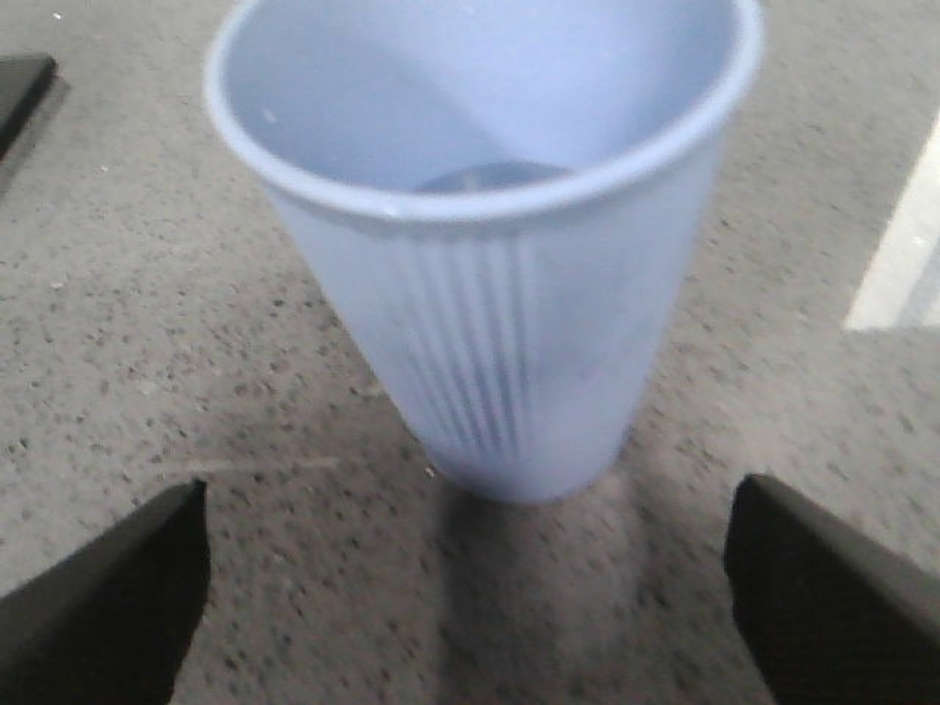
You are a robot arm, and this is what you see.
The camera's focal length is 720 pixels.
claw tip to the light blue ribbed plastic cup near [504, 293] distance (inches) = 1.7
